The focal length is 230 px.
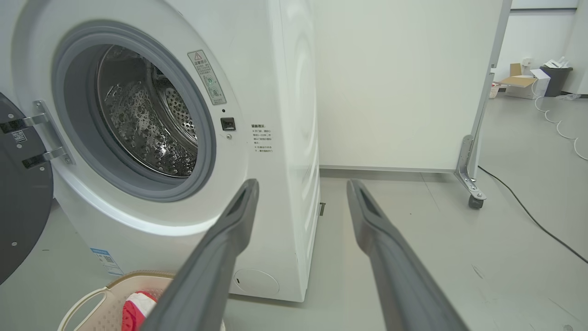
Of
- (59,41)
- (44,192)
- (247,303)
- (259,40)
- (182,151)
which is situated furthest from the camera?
(182,151)

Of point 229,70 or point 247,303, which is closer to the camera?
point 229,70

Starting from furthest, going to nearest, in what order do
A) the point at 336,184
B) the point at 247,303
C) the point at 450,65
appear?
the point at 336,184
the point at 450,65
the point at 247,303

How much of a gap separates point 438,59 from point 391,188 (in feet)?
1.643

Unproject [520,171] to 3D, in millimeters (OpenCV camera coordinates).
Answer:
(1047, 36, 990)

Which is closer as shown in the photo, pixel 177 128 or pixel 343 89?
pixel 177 128

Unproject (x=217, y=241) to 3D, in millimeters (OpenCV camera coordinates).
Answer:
(-23, 24, 70)

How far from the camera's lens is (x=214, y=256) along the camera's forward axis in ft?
0.212

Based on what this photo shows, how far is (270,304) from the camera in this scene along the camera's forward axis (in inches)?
21.52

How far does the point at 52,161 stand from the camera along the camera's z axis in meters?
0.443

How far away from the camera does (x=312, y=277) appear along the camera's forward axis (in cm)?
60.6

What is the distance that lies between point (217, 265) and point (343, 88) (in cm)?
85.0

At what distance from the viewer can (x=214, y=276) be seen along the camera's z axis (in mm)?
59

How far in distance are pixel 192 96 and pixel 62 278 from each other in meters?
0.762

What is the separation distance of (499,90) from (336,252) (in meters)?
2.735

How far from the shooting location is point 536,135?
1.312m

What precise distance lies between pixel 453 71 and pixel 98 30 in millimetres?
919

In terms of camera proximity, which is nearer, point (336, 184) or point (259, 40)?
point (259, 40)

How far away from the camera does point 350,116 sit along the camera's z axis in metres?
0.877

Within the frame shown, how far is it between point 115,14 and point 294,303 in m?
0.649

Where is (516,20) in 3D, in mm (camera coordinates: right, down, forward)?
(2161, -1371, 2035)

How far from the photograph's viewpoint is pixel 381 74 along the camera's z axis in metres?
0.781

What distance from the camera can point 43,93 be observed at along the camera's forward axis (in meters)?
0.394
